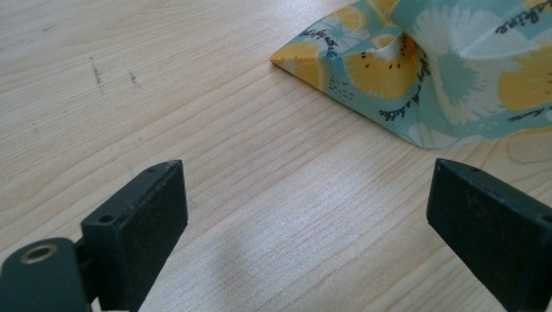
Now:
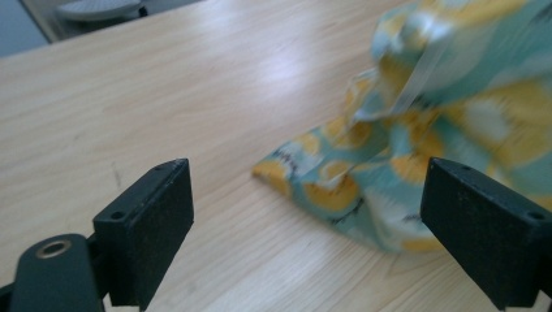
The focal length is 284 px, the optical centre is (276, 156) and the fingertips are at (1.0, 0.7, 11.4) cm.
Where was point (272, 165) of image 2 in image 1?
[299, 47]
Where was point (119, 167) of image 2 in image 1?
[99, 61]
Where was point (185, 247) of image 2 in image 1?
[183, 154]
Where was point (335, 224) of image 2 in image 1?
[391, 120]
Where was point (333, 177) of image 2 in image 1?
[390, 42]
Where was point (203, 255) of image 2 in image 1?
[207, 164]
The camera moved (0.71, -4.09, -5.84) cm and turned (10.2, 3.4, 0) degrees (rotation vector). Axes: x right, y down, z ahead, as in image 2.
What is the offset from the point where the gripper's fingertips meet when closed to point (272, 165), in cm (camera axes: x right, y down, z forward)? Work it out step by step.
In image 1: (299, 47)
Lens distortion: small
Corrected for the turn = (299, 47) rotated by (-10.2, -3.4, 0) degrees = (281, 102)
Parallax in y = 102 - 165 = -63 px
Pixels from centre = 102 - 156 = -54 px
Depth = (focal length * move down - pixels from centre * move ahead) / parallax = (284 * (-4.09) - (-54) * (-5.84)) / (-63) = (-1161.56 - 315.36) / (-63) = -1476.92 / (-63) = 23.4 cm
Right of the camera = (x - centre x) * depth / focal length = (272 - 276) * 23.4 / 284 = -0.3 cm
Down from the camera = (y - centre y) * depth / focal length = (165 - 156) * 23.4 / 284 = 0.7 cm
Offset = (right, down, depth) - fingertips = (-0.3, 0.7, 23.4) - (1.0, 0.7, 11.4) = (-1.3, 0.0, 12.0) cm
Between the fingers? no
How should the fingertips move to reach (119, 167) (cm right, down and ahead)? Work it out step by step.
In image 1: (99, 61)
Lens distortion: small
Corrected for the turn = (99, 61) rotated by (-10.2, -3.4, 0) degrees = (83, 112)
Parallax in y = 112 - 167 = -55 px
Pixels from centre = 112 - 156 = -44 px
Depth = (focal length * move down - pixels from centre * move ahead) / parallax = (284 * (-4.09) - (-44) * (-5.84)) / (-55) = (-1161.56 - 256.96) / (-55) = -1418.52 / (-55) = 25.8 cm
Right of the camera = (x - centre x) * depth / focal length = (119 - 276) * 25.8 / 284 = -14.3 cm
Down from the camera = (y - centre y) * depth / focal length = (167 - 156) * 25.8 / 284 = 1.0 cm
Offset = (right, down, depth) - fingertips = (-14.3, 1.0, 25.8) - (1.0, 0.7, 11.4) = (-15.3, 0.3, 14.4) cm
Between the fingers? no
